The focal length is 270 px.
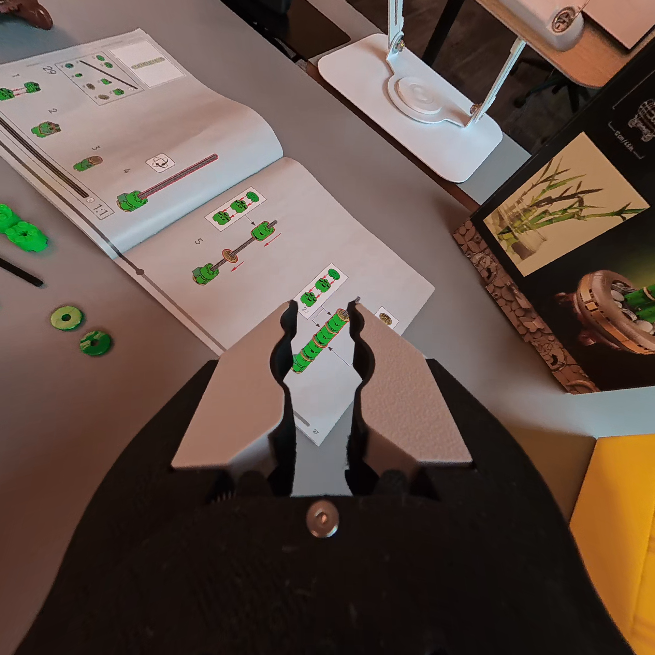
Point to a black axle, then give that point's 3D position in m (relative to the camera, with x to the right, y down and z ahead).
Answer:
(21, 274), at (-0.195, -0.034, 0.175)

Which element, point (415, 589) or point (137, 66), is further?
point (137, 66)

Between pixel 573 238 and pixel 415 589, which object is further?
pixel 573 238

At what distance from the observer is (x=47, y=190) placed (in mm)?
191

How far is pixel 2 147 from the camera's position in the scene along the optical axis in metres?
0.201

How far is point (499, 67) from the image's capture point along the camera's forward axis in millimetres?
2034

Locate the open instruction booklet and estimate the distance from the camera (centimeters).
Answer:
(220, 177), 22.9 centimeters

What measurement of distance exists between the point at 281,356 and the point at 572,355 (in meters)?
0.267

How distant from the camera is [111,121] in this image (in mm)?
230

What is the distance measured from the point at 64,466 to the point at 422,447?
19.5cm

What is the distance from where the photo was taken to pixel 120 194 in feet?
0.642

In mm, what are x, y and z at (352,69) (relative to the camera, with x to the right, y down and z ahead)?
(31, -316, 336)

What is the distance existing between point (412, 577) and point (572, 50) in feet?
1.066

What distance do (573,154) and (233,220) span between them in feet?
0.821

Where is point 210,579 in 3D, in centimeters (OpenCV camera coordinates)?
(-1.8, 4.0, 4.3)

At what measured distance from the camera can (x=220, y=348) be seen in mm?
194

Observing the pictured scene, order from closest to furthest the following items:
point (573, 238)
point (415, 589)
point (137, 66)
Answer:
point (415, 589), point (573, 238), point (137, 66)

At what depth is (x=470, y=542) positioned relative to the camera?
0.047 meters

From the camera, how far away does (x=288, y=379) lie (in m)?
0.198
